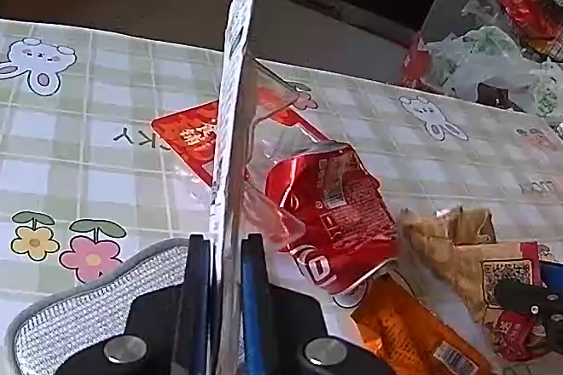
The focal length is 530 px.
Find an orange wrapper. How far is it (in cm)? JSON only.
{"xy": [403, 333], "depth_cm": 32.4}
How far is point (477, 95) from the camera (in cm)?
144.8
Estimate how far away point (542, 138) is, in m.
0.699
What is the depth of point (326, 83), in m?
0.620
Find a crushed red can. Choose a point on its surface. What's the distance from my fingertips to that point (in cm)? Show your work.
Where the fingertips would meet: pixel (220, 249), depth ≈ 13.1 cm
Crushed red can: pixel (351, 240), depth ≈ 33.8 cm
Forward = object depth - fingertip depth = 33.8 - 13.1 = 20.7 cm
Right of the fingertips ≈ 8.7 cm
Down from the fingertips ≈ 5.1 cm
Straight-line distance = √(forward² + right² + down²) = √(20.7² + 8.7² + 5.1²) = 23.0 cm
